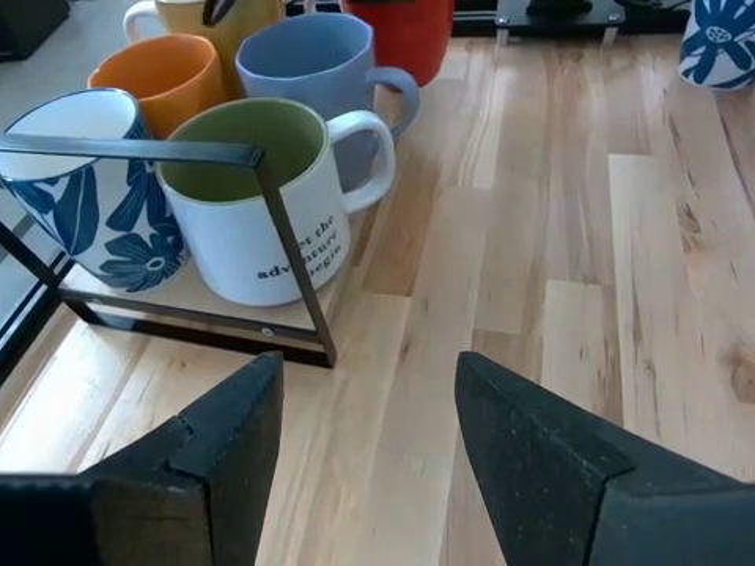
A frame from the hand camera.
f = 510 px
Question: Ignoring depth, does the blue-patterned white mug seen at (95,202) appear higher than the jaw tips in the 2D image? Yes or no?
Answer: Yes

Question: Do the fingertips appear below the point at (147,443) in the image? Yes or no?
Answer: No

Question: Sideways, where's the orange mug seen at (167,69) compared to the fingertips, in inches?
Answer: 5.0 in left

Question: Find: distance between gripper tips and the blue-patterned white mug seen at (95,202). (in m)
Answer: Approximately 0.219 m

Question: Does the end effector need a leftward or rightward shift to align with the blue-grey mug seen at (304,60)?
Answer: Left

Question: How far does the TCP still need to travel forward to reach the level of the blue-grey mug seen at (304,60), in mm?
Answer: Approximately 291 mm

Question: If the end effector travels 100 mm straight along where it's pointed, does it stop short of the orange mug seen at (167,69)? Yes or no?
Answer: Yes

